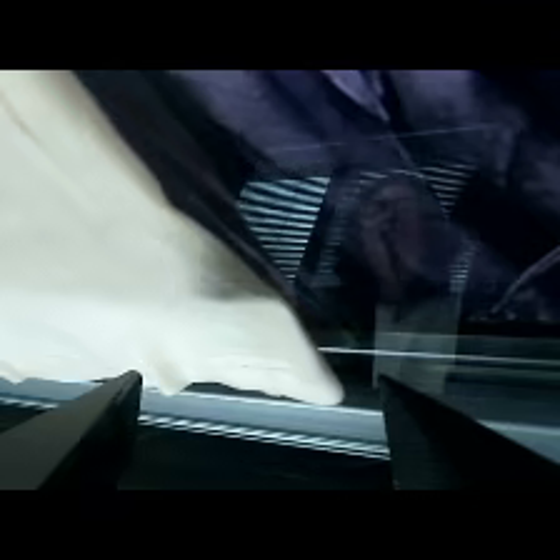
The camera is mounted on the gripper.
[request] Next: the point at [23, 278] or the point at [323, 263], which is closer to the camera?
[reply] point at [323, 263]
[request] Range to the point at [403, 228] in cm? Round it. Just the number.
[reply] 15
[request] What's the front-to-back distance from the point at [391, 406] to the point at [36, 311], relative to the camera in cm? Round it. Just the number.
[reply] 9
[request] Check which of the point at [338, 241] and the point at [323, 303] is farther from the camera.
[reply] point at [323, 303]
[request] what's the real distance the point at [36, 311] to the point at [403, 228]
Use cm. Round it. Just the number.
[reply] 16
